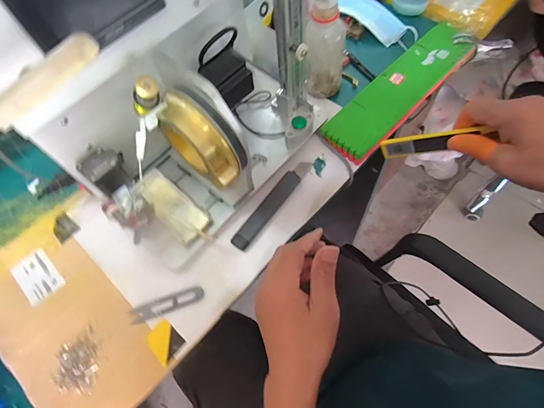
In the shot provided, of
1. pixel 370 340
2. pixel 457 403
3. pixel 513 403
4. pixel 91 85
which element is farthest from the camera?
pixel 370 340

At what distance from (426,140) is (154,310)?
407 mm

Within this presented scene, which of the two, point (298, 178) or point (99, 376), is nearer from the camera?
point (99, 376)

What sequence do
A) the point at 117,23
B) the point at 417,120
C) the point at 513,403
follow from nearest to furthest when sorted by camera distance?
1. the point at 513,403
2. the point at 117,23
3. the point at 417,120

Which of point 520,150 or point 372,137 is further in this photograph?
point 372,137

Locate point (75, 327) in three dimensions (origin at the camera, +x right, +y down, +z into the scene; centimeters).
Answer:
(-25.8, 16.2, 43.0)

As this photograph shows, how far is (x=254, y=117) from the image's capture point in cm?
55.6

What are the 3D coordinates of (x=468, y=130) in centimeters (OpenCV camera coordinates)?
(22.1, -8.2, 36.8)

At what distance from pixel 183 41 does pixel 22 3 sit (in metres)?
0.207

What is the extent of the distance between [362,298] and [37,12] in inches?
22.40

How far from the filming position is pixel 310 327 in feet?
1.000

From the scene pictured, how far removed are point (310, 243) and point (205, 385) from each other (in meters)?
0.403

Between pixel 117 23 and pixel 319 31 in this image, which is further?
pixel 319 31

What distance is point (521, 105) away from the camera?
0.320 metres

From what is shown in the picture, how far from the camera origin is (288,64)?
0.460 m

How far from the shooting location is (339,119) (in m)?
0.521

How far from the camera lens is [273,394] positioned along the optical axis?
1.027ft

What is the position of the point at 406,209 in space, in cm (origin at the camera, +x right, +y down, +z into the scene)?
(51.8, 2.0, 125.9)

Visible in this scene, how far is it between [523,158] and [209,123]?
0.995ft

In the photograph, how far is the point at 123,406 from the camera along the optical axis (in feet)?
1.285

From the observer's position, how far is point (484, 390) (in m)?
0.290

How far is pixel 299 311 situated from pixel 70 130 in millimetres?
348

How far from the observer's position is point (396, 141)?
418 mm
